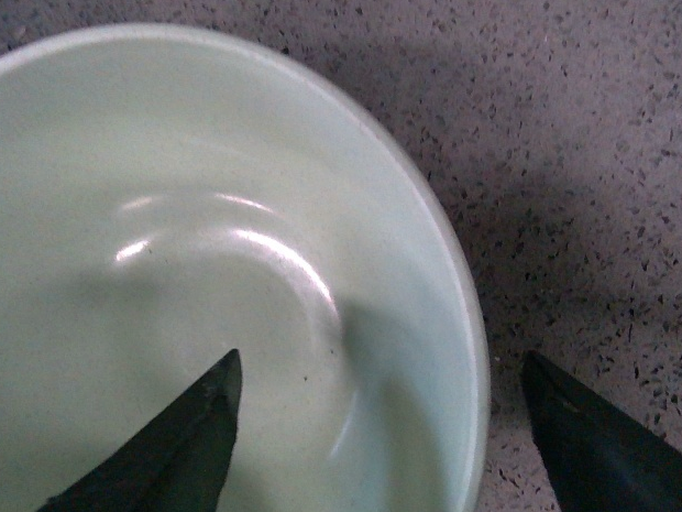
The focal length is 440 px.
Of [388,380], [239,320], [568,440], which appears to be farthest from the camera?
[239,320]

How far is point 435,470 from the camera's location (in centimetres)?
8.3

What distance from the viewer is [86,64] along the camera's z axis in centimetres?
8.6

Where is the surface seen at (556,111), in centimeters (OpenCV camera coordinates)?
(6.3, -4.2, 12.8)

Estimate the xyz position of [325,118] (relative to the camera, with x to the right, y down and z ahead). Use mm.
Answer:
(-3, -25, 79)

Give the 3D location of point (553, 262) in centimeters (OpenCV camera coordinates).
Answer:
(6.1, 0.2, 12.5)

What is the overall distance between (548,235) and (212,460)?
105 millimetres

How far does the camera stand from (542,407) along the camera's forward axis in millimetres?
91

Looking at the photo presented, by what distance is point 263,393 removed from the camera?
0.131 m

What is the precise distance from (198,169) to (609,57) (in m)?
0.122

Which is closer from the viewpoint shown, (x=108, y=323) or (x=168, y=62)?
(x=168, y=62)

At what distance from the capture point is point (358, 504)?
0.114m

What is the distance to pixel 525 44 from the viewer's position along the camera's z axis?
130 millimetres

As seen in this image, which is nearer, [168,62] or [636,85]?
[168,62]

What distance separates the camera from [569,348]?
4.83 inches

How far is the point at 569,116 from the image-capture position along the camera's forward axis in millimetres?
127

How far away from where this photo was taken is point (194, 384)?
0.277 feet

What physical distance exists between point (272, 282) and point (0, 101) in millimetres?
76

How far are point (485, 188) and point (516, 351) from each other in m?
0.048

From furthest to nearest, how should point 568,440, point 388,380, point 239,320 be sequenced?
1. point 239,320
2. point 388,380
3. point 568,440

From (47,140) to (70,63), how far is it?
2.4 centimetres

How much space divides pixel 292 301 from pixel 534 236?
0.073 metres

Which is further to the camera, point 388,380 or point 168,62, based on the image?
point 388,380
